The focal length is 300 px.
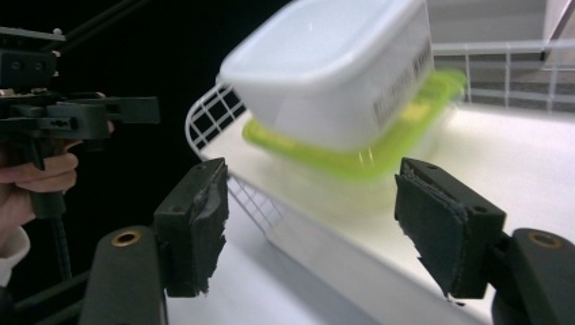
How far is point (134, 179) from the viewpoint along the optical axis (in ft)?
3.720

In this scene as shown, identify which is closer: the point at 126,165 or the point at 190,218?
the point at 190,218

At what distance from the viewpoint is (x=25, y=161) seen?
24.8cm

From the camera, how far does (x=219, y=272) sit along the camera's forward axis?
1.607 ft

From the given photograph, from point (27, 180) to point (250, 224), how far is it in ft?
1.122

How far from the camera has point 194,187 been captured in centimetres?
8.1

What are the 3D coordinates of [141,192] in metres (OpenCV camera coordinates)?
(-0.577, 0.123, 1.167)

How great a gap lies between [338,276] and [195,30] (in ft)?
3.478

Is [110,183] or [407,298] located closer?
[407,298]

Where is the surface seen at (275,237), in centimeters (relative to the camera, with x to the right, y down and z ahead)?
(-1.8, 12.2, 47.4)

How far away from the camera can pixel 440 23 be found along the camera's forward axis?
4.729 feet

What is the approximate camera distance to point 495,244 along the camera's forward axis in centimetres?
6.8

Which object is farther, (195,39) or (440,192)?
(195,39)

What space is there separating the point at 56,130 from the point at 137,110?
67 mm

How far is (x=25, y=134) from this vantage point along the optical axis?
23.1cm

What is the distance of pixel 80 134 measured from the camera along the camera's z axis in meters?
0.219

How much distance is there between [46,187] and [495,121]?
378mm
